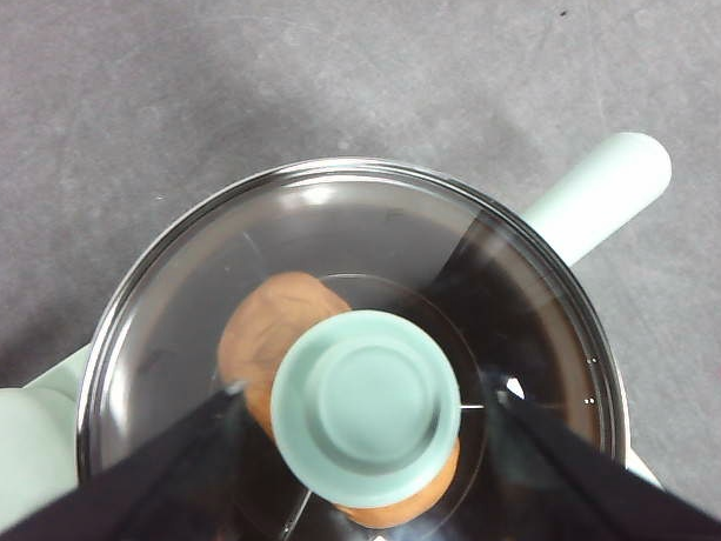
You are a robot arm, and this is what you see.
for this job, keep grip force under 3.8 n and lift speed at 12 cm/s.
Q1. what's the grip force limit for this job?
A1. under 3.8 n

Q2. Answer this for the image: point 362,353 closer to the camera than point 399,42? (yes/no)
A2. yes

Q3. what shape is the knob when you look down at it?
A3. it looks round from above.

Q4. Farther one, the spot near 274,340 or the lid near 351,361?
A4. the spot near 274,340

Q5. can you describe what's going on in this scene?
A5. a pot with a see-through lid and a pale green handle sits on a grey surface, seen from above. the lid has a pale green knob and a shiny metal rim, and something orange-brown shows through the glass. dark, blurry gripper fingers reach in from the bottom corners.

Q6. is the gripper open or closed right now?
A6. it's open, with its two fingers spread apart.

